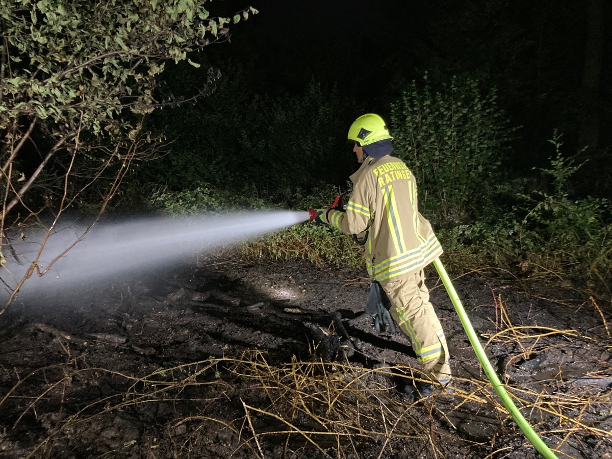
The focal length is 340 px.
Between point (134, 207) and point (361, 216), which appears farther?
point (134, 207)

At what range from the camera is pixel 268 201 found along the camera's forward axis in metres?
6.86

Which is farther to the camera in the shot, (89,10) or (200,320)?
(200,320)

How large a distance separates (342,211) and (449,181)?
3.51m

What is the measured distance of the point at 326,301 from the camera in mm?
4027

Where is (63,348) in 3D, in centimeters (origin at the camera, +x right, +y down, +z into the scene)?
(-199, 97, 281)

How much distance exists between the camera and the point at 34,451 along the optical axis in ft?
6.11

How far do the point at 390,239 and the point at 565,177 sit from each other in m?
3.64

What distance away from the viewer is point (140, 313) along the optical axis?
12.2 feet

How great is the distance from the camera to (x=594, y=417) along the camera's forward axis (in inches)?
86.4

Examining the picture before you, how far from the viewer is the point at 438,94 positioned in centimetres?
529

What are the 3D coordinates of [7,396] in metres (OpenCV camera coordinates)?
(-1.82, 1.01, 2.09)

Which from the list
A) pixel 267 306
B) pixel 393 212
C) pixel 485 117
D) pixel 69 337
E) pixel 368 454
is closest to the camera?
pixel 368 454

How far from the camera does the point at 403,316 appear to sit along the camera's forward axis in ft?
8.32

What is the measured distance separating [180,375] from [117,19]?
2.74 meters

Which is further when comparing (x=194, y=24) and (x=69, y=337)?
(x=69, y=337)

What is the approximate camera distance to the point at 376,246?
261 centimetres

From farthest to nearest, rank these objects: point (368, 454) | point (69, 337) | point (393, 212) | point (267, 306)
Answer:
point (267, 306) → point (69, 337) → point (393, 212) → point (368, 454)

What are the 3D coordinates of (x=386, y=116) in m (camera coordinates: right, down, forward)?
(2.22, -3.14, 9.48)

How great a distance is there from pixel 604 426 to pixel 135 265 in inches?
214

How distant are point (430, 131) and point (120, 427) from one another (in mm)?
5339

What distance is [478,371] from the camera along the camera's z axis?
2.76 m

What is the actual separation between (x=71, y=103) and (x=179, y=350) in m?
2.32
